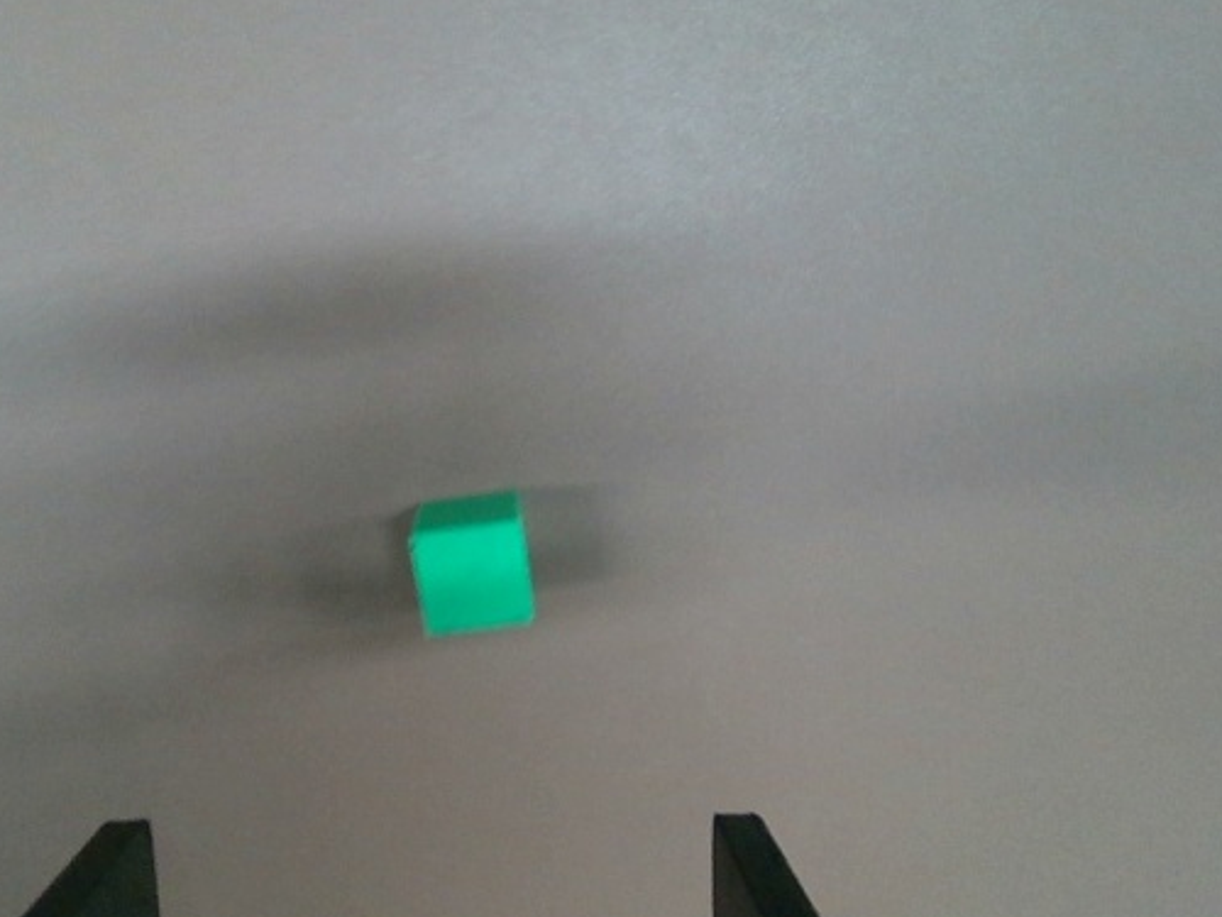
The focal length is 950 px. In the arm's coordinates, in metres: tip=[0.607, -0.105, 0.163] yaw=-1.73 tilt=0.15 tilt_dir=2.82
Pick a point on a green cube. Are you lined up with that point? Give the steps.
Green cube: pixel (468, 539)
Going straight down, the gripper lands at: (468, 562)
Error right in the picture ≈ 0.000 m
Error up in the picture ≈ 0.007 m
Picture right, in the arm's axes = (cos(yaw), sin(yaw)) = (cos(-1.73), sin(-1.73)) = (-0.159, -0.987)
Picture up, in the arm's axes = (-sin(yaw), cos(yaw)) = (0.987, -0.159)
Move = error right × picture right + error up × picture up = 0.000 × (-0.159, -0.987) + 0.007 × (0.987, -0.159) = (0.007, -0.001) m
Goal = tip + move = (0.607, -0.105) + (0.007, -0.001) = (0.614, -0.106) m
Distance to move = √(0.007² + (-0.001)²) = 0.007 m
Lined up (within 0.02 m)? 0.007 < 0.02, so yes
